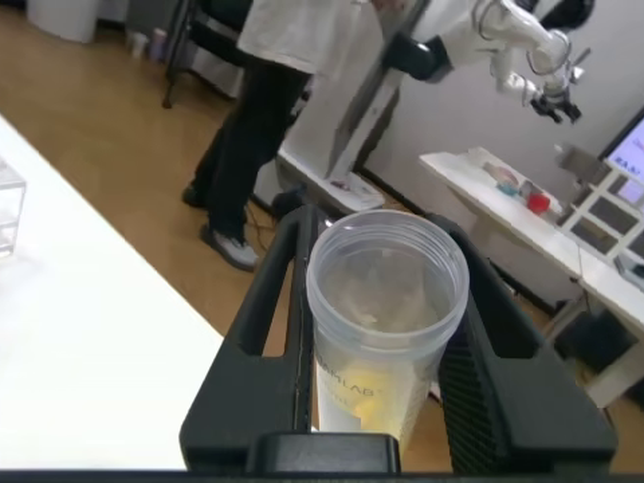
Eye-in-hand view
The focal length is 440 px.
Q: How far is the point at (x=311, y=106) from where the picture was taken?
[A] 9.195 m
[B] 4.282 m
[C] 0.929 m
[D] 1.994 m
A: D
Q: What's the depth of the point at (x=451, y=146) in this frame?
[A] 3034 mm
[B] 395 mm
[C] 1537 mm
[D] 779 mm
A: A
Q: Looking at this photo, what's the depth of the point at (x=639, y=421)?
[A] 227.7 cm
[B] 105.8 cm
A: A
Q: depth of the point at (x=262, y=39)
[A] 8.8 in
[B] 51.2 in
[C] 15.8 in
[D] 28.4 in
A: B
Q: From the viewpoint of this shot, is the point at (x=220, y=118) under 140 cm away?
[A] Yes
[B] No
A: B
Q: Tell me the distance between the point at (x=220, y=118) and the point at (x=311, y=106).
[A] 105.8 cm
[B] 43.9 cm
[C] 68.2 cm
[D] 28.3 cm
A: A
